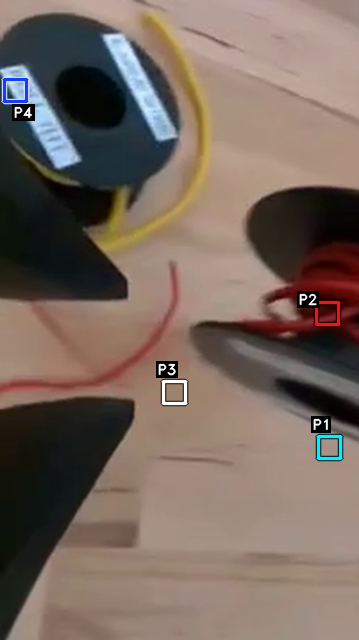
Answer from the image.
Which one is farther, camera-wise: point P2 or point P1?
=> point P1
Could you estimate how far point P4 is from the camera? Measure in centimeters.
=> roughly 18.3 centimeters
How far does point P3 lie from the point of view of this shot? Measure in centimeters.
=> roughly 23.6 centimeters
